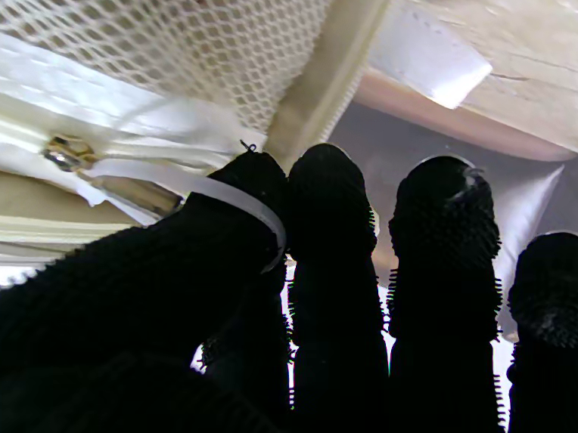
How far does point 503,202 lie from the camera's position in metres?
0.426

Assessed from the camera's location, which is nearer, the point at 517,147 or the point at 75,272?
the point at 75,272

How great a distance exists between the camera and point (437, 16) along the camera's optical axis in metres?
0.224

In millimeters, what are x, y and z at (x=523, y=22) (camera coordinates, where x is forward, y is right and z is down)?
(185, 114, -95)

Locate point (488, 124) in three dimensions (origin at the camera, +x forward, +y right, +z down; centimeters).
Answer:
(42.3, 21.8, -10.1)

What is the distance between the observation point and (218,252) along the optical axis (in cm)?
7.5

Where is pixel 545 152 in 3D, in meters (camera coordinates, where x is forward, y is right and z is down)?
(0.413, 0.279, -0.070)

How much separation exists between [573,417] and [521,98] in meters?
0.290

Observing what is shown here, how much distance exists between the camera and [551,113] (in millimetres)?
311

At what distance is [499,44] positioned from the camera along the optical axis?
22.5cm

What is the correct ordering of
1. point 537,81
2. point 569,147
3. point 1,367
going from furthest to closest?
1. point 569,147
2. point 537,81
3. point 1,367

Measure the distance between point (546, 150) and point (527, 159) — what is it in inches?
0.84

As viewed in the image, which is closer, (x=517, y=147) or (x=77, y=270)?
(x=77, y=270)

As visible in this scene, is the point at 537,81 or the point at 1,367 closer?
the point at 1,367

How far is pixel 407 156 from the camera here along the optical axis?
449 mm

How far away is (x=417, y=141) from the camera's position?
44.7 cm

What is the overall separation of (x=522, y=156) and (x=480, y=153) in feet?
0.149

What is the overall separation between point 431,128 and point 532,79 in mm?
190

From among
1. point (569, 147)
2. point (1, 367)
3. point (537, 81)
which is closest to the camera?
point (1, 367)

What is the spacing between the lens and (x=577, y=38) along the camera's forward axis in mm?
175

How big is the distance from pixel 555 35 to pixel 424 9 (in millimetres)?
72

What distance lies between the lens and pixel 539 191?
16.45 inches

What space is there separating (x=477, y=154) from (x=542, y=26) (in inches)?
10.65
